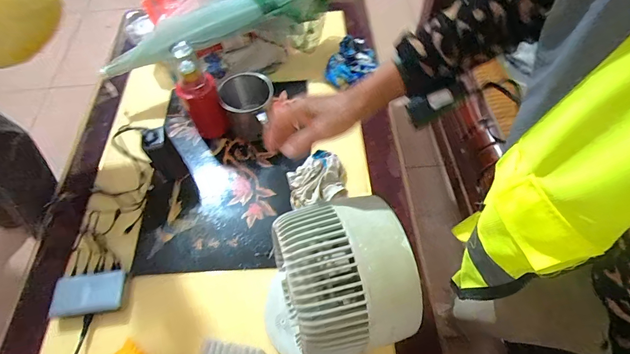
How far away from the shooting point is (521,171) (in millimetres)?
274

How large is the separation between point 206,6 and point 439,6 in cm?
81.7

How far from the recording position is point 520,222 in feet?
0.930

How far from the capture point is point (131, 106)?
0.931 meters

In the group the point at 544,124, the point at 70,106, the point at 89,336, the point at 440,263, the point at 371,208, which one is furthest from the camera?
the point at 70,106

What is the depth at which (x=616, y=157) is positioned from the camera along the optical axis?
200mm

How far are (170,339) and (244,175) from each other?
36.2 cm

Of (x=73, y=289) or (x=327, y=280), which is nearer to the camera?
(x=327, y=280)

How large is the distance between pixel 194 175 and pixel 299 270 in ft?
1.538

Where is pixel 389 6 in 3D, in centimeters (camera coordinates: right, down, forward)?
(42.4, -97.1, 196.1)

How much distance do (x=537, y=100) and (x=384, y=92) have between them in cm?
17.7

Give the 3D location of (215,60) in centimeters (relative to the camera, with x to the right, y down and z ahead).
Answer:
(-26.0, -30.6, 90.5)

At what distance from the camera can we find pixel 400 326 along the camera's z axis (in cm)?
41.0

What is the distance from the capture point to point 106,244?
717mm

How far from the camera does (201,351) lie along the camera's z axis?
61.7 centimetres

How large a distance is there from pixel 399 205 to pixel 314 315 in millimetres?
393

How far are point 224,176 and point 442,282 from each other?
74.9 cm

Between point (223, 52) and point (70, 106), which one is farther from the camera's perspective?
point (70, 106)

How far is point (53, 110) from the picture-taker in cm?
172.5

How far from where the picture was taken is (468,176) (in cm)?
106.8

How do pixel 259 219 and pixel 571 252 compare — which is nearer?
pixel 571 252

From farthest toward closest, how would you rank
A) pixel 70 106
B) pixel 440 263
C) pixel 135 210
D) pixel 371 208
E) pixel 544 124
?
1. pixel 70 106
2. pixel 440 263
3. pixel 135 210
4. pixel 371 208
5. pixel 544 124

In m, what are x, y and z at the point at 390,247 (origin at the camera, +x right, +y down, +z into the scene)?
(0.087, 0.082, 0.402)
